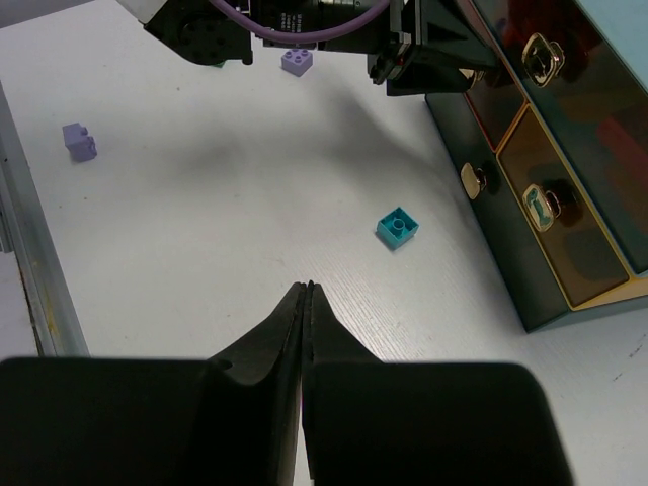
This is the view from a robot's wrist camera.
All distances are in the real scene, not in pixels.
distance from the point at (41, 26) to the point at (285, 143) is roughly 44.2 cm
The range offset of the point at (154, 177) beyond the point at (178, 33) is 16.2 cm.
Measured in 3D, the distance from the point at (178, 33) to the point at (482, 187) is 32.1 cm.
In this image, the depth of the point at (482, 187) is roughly 41.9 cm.
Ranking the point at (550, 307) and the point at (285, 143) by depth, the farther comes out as the point at (285, 143).
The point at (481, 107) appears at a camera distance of 39.9 cm.
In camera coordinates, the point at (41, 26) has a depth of 59.7 cm.
